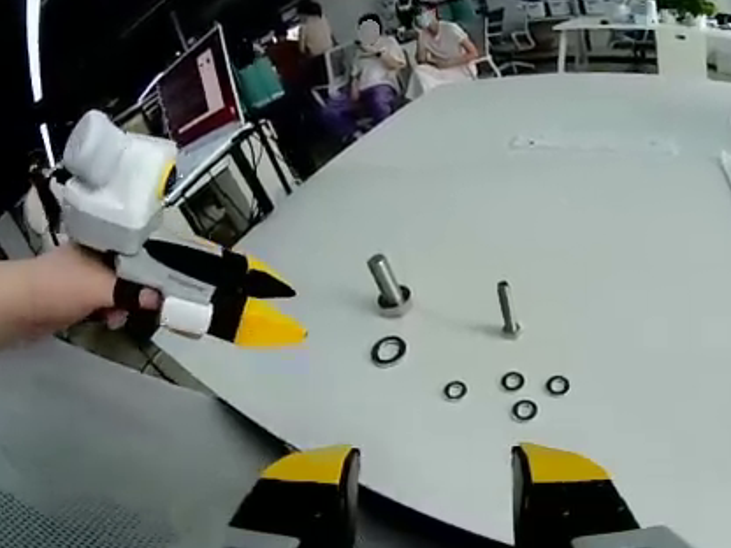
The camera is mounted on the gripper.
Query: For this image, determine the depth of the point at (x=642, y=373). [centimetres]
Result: approx. 22.1 centimetres
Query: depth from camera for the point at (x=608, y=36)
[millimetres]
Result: approx. 3139 millimetres
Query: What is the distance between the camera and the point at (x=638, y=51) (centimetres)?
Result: approx. 288.5 centimetres
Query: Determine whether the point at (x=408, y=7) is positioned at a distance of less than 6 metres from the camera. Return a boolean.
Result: true
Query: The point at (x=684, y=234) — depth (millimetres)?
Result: approx. 296 millimetres
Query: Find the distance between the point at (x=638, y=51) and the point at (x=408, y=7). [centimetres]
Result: approx. 315.7 centimetres
